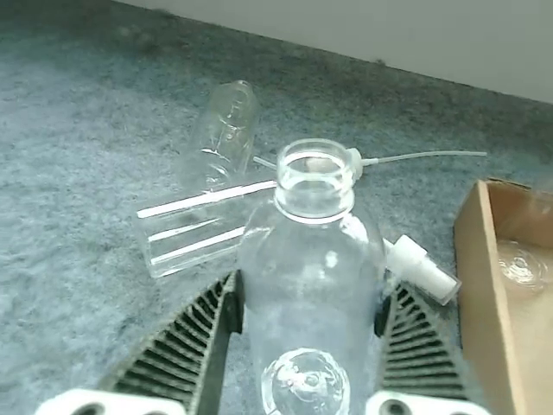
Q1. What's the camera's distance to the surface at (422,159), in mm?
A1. 324 mm

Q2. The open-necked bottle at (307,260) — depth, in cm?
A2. 10.5 cm

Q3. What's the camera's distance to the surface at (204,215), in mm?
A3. 256 mm

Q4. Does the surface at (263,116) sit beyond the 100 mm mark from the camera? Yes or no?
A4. yes

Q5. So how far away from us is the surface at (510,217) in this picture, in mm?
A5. 257 mm

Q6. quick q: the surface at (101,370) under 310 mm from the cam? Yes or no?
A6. yes

